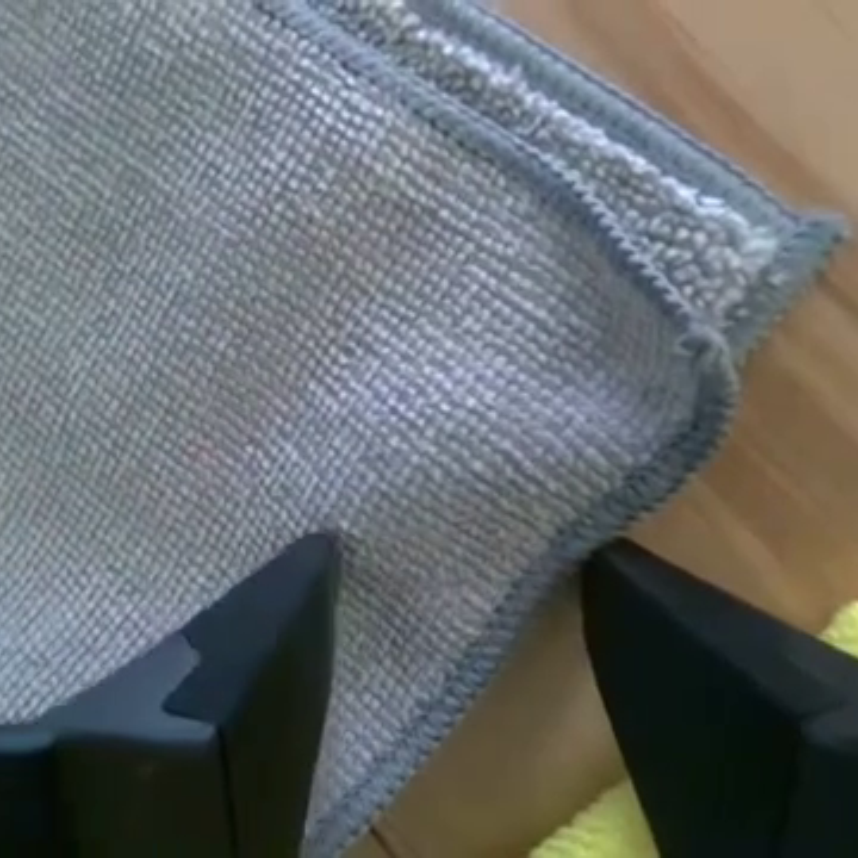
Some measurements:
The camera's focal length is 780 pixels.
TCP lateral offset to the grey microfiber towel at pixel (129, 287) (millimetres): left 50
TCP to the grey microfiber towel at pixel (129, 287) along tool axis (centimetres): 2.1
